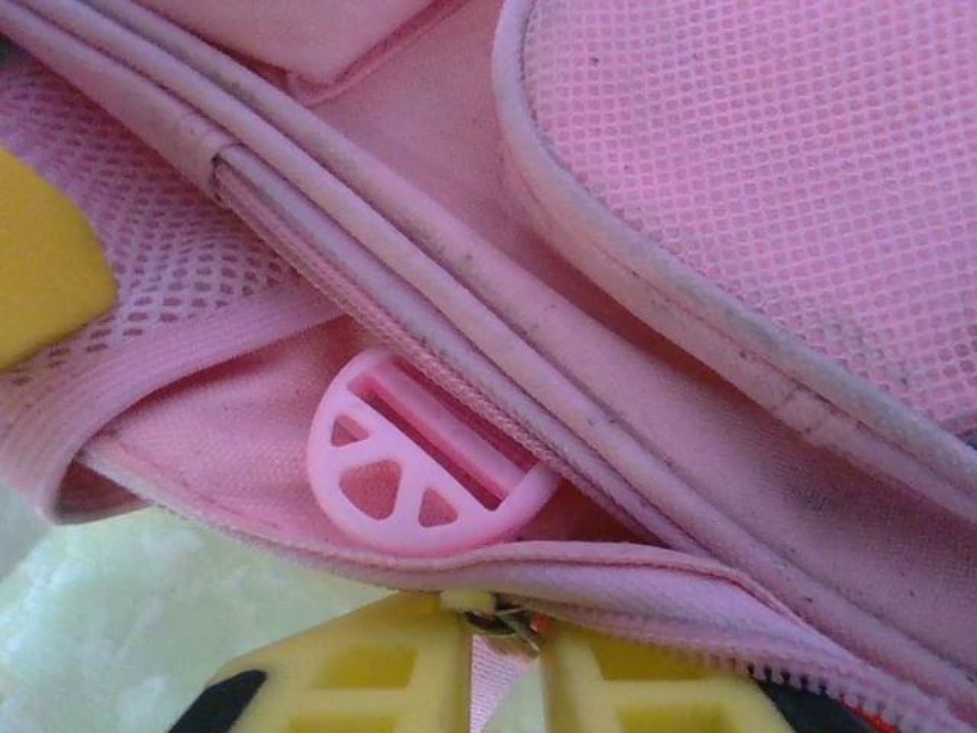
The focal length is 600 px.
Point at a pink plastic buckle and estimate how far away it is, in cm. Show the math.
Position in the image: (412, 474)
Edges: (364, 546), (457, 417)
Span in the image = sqrt((457 - 364)^2 + (546 - 417)^2) = 159 px
Physical span ≈ 2.0 cm
Distance from the camera = focal length * physical span / span in the image = 600 * 2.0 / 159 = 7.5 cm
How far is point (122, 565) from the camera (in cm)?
17.0
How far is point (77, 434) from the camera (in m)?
0.072
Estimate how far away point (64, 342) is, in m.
0.076
